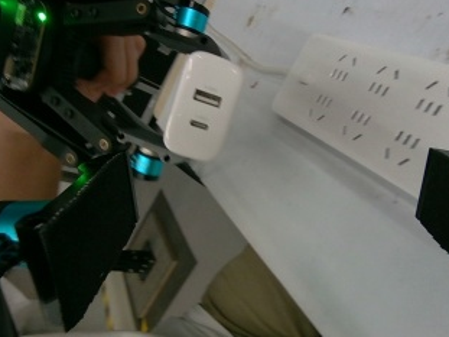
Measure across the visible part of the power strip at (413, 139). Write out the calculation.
Physical size ≈ 9.1 cm
Edges: (402, 190), (431, 63)
Size in pixels = √((431 - 402)² + (190 - 63)²) = 130 px
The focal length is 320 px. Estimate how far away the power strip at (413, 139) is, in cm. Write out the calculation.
Depth = focal length · physical size / size in pixels = 320 · 9.1 / 130 = 22.4 cm
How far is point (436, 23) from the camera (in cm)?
25.0
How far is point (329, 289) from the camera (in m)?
0.256
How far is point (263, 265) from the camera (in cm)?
48.0
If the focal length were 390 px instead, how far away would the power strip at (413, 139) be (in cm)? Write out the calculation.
Depth = focal length · physical size / size in pixels = 390 · 9.1 / 130 = 27.3 cm
